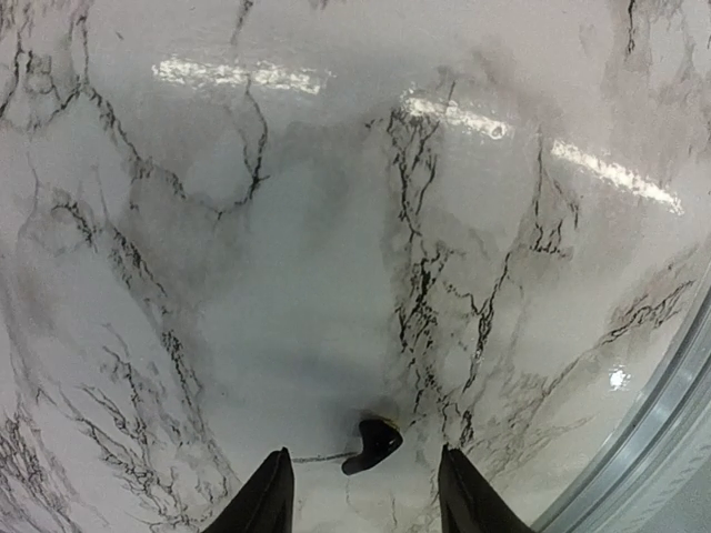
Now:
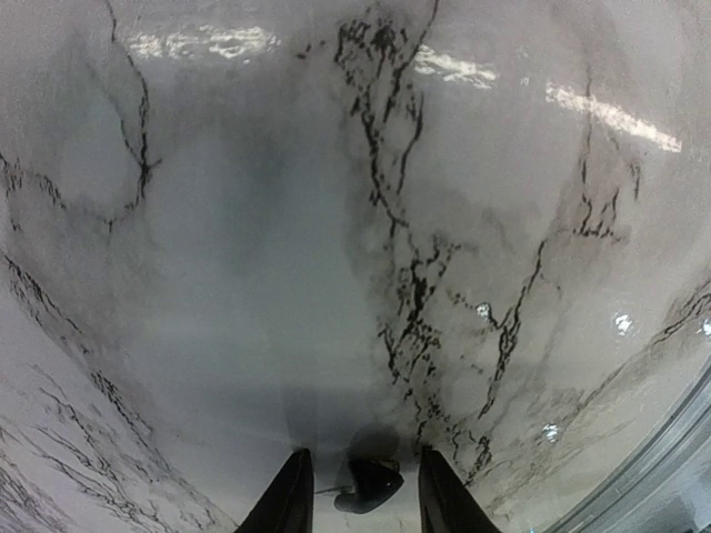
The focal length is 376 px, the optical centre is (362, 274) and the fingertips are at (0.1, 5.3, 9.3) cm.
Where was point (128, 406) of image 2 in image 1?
[186, 364]
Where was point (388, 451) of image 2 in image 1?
[392, 415]
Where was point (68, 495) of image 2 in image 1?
[85, 465]
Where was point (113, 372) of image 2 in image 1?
[184, 331]
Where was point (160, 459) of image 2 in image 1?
[198, 418]
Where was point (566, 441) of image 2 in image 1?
[535, 427]
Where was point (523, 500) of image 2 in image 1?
[501, 489]
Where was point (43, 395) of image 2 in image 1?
[104, 354]
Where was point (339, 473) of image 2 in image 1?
[351, 434]
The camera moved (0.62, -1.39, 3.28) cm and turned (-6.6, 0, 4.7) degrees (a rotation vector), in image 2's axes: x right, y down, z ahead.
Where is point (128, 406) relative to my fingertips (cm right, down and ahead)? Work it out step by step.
Match in image 1: (186, 364)
Lens distortion: too large to triangulate
Depth by eye ≈ 8.2 cm
Right of the camera ≈ -6.2 cm
Down from the camera ≈ 3.5 cm
Offset = (right, down, depth) - fingertips = (-6.2, 3.5, 8.2) - (0.1, 5.3, 9.3) = (-6.3, -1.8, -1.1) cm
Between the fingers? no
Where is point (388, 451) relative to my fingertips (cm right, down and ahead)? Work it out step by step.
Match in image 1: (392, 415)
Lens distortion: noticeable, but triangulation still works here
Corrected for the turn = (392, 415) rotated by (6.6, 0, -4.7) degrees = (400, 365)
Shift in y = 365 - 451 = -86 px
Pixels from centre = 365 - 274 = 91 px
Depth = (focal length · move down - pixels from centre · move ahead) / shift = (376 · (-1.39) - 91 · 3.28) / (-86) = (-522.64 - 298.48) / (-86) = -821.12 / (-86) = 9.5 cm
Right of the camera ≈ 0.7 cm
Down from the camera ≈ 4.9 cm
Offset = (right, down, depth) - fingertips = (0.7, 4.9, 9.5) - (0.1, 5.3, 9.3) = (0.6, -0.4, 0.2) cm
Between the fingers? yes
